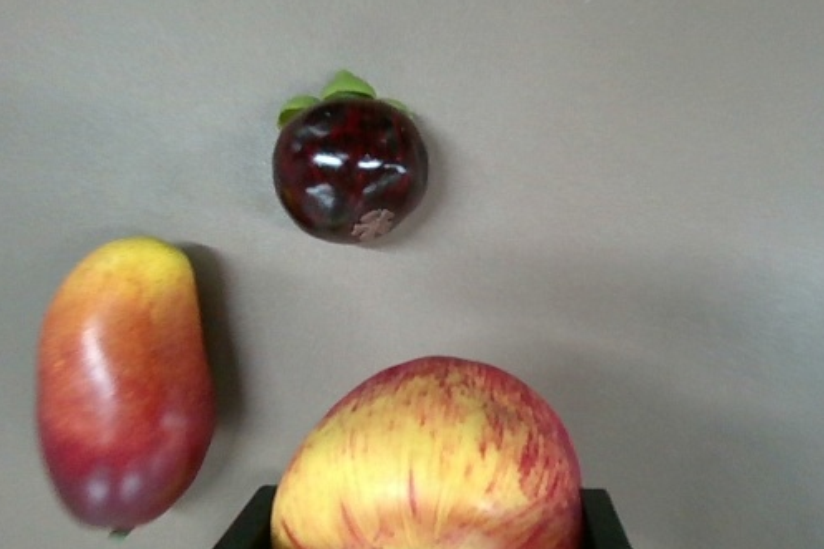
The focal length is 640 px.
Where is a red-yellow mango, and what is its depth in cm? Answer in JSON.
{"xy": [125, 378], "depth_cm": 24.2}
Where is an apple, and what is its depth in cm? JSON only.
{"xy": [426, 524], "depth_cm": 11.9}
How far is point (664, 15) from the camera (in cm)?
27.4
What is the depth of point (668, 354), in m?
0.289
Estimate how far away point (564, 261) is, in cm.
28.6
